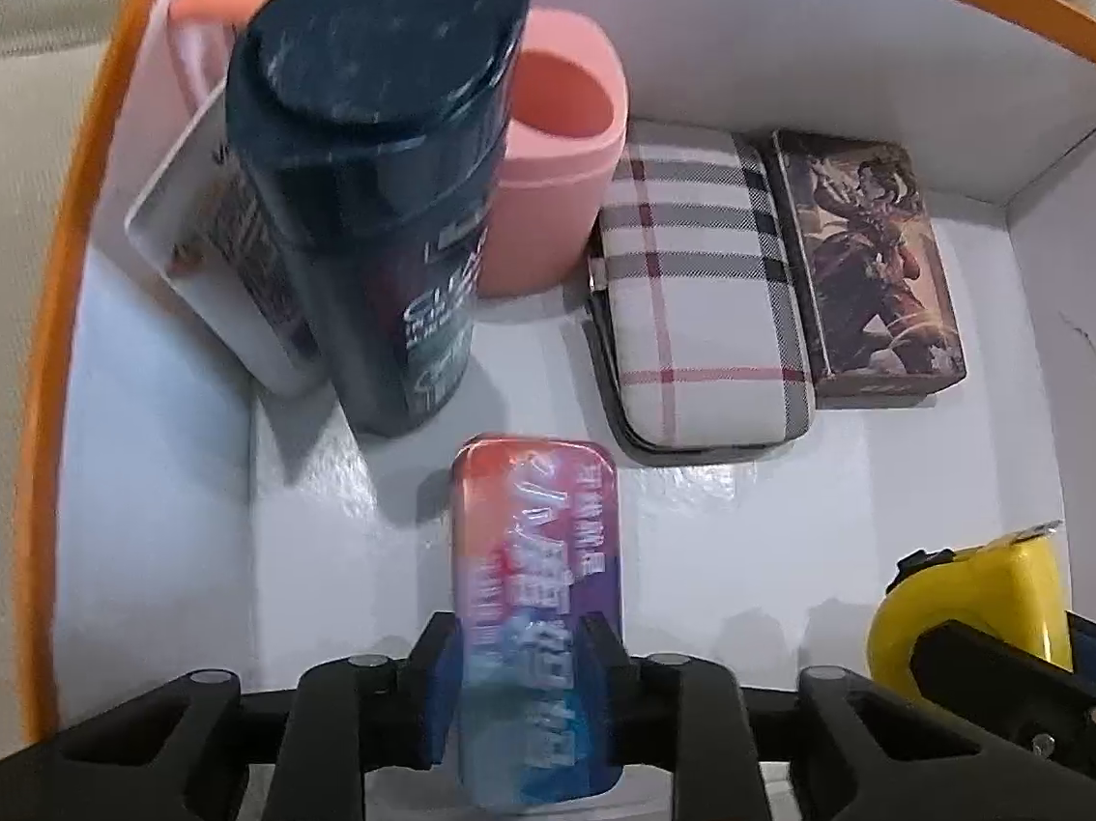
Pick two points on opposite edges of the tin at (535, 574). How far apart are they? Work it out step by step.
Physical span ≈ 8.7 cm
Edges: (535, 438), (536, 806)
Span in the image = √((536 - 535)² + (806 - 438)²) = 368 px
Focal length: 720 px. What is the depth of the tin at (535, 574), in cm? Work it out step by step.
Distance from the camera = focal length × physical span / span in the image = 720 × 8.7 / 368 = 17.0 cm
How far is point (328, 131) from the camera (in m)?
0.072
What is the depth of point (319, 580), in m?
0.187
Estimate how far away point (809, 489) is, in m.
0.205
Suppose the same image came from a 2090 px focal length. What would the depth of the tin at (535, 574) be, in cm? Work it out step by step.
Distance from the camera = focal length × physical span / span in the image = 2090 × 8.7 / 368 = 49.4 cm
